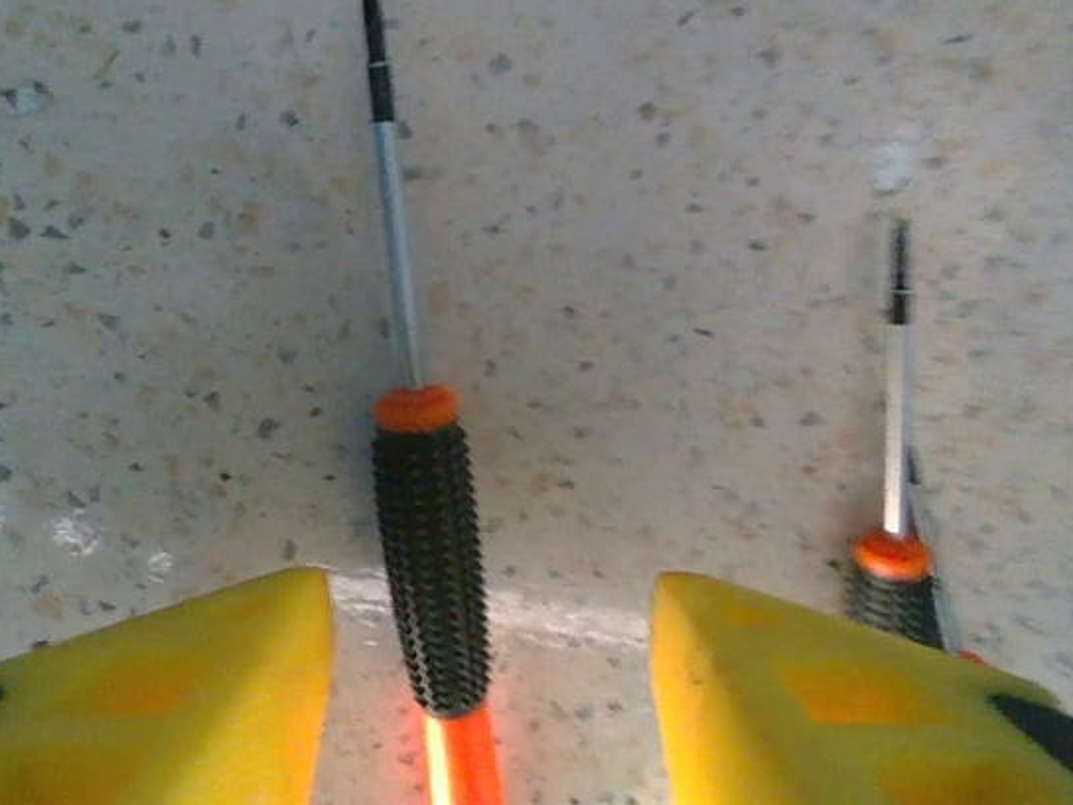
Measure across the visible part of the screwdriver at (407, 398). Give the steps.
Actual size: about 1.0 cm
Edge pixels: (377, 402), (453, 393)
Size in the image = sqrt((453 - 377)^2 + (402 - 393)^2) = 77 px
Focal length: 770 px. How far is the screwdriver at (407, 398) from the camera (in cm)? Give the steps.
Distance from the camera = focal length * actual size / size in the image = 770 * 1.0 / 77 = 10.0 cm
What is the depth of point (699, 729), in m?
0.072
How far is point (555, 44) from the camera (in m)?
0.103
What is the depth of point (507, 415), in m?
0.112
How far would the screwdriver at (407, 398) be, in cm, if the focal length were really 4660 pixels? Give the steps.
Distance from the camera = focal length * actual size / size in the image = 4660 * 1.0 / 77 = 60.5 cm
